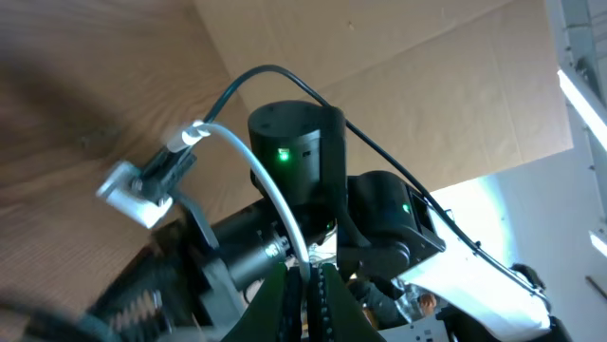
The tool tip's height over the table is 348mm.
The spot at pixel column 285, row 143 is 322mm above the table.
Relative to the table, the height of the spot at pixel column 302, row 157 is 327mm.
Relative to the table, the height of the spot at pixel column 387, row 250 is 354mm.
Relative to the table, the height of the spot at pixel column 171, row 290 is 223mm.
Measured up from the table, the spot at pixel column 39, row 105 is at 0mm.
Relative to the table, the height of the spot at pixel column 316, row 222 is 307mm.
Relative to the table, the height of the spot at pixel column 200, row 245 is 246mm.
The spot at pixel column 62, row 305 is 0mm above the table.
